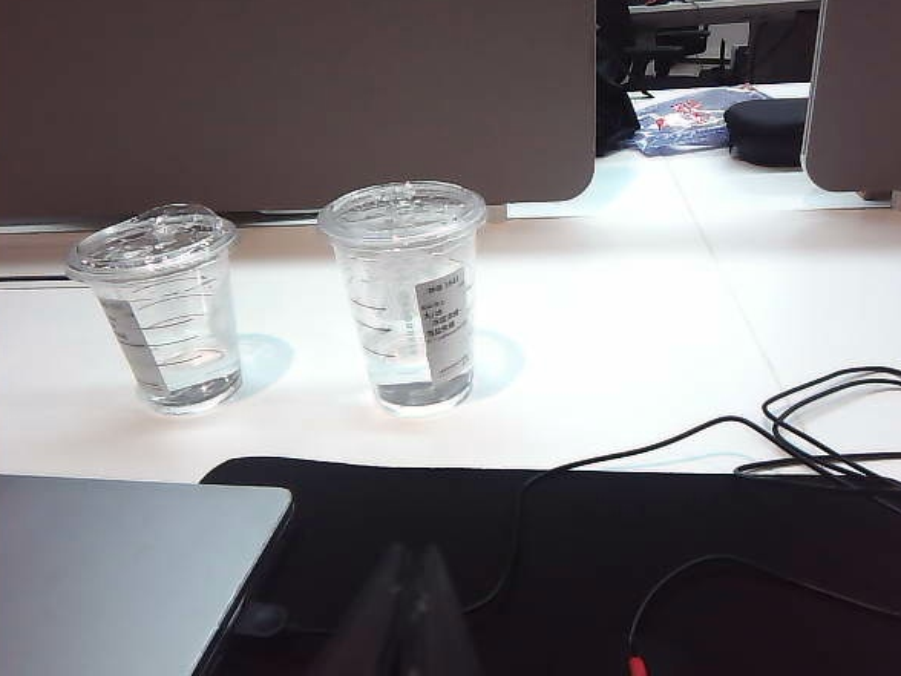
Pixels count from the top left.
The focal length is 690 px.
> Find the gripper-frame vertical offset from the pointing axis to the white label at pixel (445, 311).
12.7 centimeters down
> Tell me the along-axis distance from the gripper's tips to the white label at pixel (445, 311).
27.1 centimeters
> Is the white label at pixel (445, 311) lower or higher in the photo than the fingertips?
higher
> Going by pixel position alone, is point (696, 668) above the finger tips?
no
